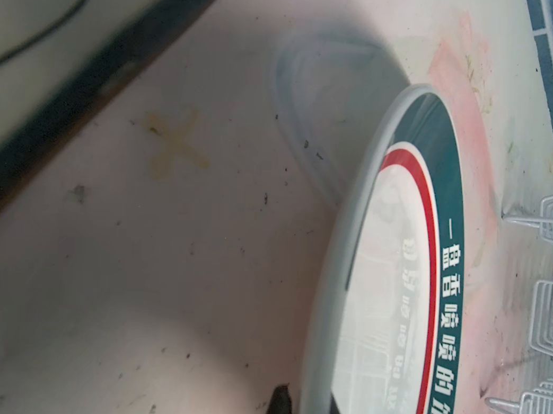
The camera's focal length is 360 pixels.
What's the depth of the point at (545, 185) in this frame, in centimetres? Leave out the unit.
39.8
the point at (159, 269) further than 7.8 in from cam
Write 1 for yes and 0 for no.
0
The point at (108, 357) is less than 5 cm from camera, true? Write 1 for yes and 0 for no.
0
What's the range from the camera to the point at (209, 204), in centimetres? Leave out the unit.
12.0
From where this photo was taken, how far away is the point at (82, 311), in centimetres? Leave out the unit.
9.9
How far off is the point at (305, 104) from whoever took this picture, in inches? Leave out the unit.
5.7
